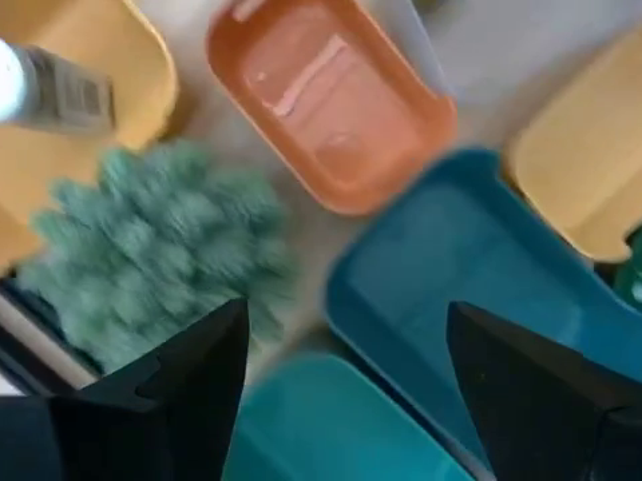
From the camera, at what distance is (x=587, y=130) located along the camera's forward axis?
0.329 meters

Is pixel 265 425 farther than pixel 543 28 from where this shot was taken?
Yes

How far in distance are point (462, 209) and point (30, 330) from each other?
0.370m

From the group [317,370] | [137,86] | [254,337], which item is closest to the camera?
[254,337]

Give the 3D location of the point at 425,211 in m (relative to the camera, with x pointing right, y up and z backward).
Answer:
(0.079, 0.022, -0.335)

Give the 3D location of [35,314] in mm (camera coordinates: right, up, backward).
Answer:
(-242, -63, -351)

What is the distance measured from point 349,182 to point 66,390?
0.974 feet

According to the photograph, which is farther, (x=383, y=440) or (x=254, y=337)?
(x=383, y=440)

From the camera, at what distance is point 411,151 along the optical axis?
32.2 centimetres

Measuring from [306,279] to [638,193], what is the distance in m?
0.251

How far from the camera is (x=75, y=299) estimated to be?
0.207 metres

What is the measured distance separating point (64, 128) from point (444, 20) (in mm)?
274

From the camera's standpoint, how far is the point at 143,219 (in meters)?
0.211

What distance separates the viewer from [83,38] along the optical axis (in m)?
0.313

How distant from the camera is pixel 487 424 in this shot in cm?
8.8

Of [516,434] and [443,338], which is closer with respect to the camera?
[516,434]

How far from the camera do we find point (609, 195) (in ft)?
1.102

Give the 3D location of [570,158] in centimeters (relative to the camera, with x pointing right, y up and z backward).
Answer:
(18.5, 6.1, -33.2)

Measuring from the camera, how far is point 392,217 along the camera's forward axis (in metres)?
0.334

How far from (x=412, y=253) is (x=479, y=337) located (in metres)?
0.253

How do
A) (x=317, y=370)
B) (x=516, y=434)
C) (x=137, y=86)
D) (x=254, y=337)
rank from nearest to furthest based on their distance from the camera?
(x=516, y=434) → (x=254, y=337) → (x=137, y=86) → (x=317, y=370)

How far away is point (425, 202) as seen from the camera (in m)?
0.334

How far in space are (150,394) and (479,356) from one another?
0.064m
